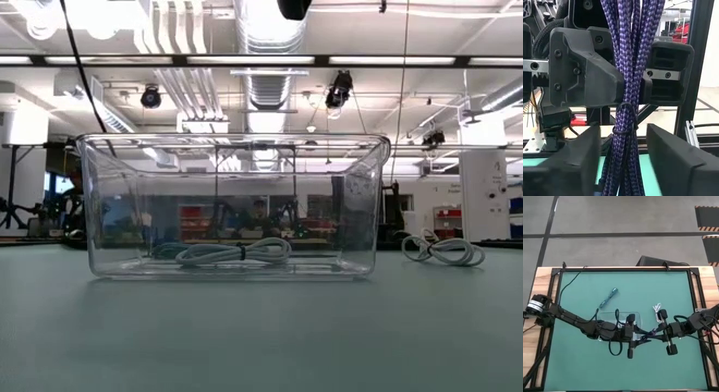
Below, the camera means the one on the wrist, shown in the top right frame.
Distance of the surface at (602, 73) from the lens?
9.7 cm.
Okay, the surface at (652, 182) versus the surface at (707, 79): which one's closer to the camera?
The surface at (652, 182).
Can you tell if the surface at (595, 57) is more than 21 cm away from the camera? Reply YES or NO.
NO.
Between the surface at (595, 57) and the surface at (717, 86), how far is it?
465.8 cm.
